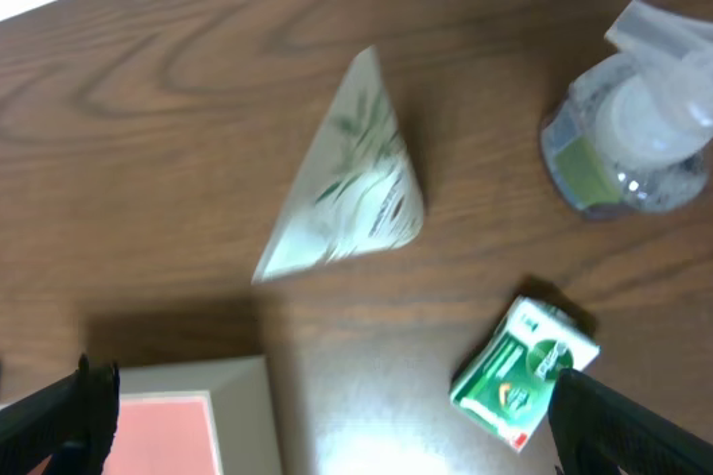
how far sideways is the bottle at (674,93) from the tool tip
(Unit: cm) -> Measured sideways from the fingers, the position of the bottle at (674,93) is 11.9 cm to the right.
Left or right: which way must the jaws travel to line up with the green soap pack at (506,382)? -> Relative to my fingers, the green soap pack at (506,382) is on my right.
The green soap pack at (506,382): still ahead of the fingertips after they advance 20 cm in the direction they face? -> No.
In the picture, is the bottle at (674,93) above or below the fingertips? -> The bottle at (674,93) appears above the fingertips in the picture.
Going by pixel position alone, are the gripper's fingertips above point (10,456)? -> Yes.
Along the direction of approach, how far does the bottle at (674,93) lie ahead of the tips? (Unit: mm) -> Looking down the gripper's axis, the fingertips are behind the bottle at (674,93) by 87 mm.
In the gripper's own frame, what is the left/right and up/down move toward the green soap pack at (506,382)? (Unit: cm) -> The alignment correction needed for the green soap pack at (506,382) in the gripper's own frame is 11.3 cm to the right and 13.2 cm down.
